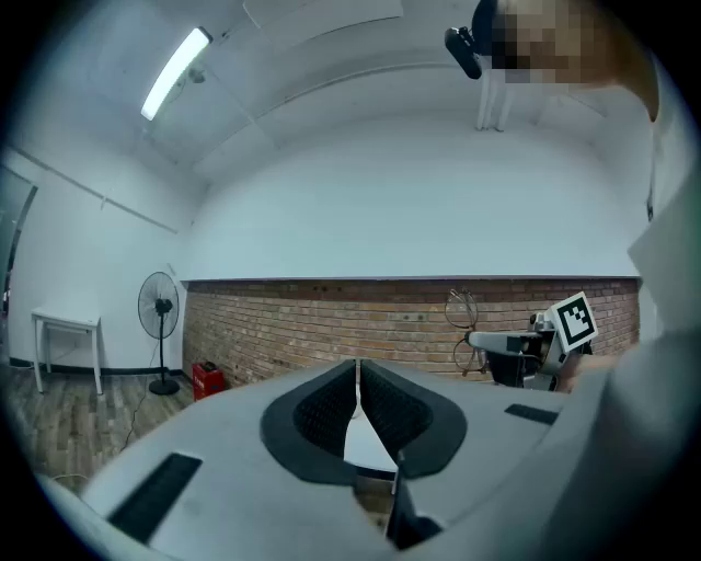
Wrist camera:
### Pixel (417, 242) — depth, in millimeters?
Around 902mm

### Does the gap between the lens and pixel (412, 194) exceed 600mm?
Yes

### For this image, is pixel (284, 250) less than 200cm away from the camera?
Yes

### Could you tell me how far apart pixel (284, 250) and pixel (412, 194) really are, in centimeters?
Around 98.1cm

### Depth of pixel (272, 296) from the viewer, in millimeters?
Around 1288mm

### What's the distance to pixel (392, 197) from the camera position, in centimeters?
Around 101.4cm

